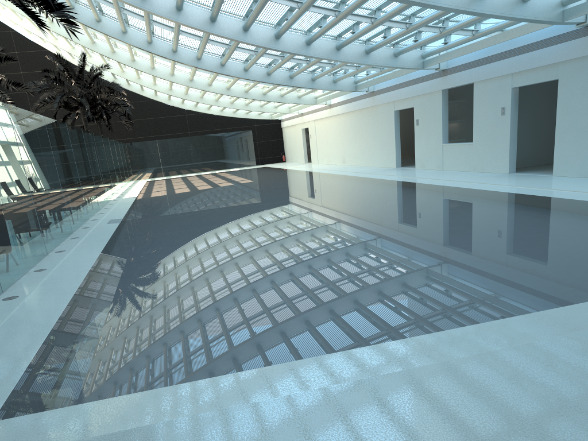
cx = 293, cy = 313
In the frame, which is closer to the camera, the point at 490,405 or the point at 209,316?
the point at 490,405

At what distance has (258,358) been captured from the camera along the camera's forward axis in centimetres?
392

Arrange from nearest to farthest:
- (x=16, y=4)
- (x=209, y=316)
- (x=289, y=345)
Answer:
(x=289, y=345)
(x=209, y=316)
(x=16, y=4)

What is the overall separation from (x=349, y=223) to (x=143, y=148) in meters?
31.2

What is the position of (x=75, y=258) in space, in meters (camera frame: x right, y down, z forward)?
(-3.90, -0.99, 8.93)

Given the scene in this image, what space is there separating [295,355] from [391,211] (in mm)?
7106

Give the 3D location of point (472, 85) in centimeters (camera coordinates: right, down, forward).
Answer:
(666, -850, 1863)

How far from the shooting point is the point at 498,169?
14718 mm

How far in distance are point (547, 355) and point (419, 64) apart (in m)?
15.4

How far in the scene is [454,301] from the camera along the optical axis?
4.68 m

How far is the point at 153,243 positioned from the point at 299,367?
6807 mm

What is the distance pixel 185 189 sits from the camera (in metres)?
23.3

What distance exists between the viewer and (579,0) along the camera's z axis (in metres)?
10.0

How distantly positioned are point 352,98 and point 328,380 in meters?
24.0

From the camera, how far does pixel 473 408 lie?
283 cm

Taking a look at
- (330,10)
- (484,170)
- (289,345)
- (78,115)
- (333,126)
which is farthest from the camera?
(78,115)

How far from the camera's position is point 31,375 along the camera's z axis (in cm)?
409

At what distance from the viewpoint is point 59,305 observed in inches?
237

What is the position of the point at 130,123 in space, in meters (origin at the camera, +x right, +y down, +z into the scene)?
(-11.24, -13.03, 34.34)

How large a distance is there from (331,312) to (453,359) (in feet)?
4.98

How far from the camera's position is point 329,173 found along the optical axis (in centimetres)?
2319

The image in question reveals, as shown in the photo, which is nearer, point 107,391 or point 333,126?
point 107,391

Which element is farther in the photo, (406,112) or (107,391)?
(406,112)
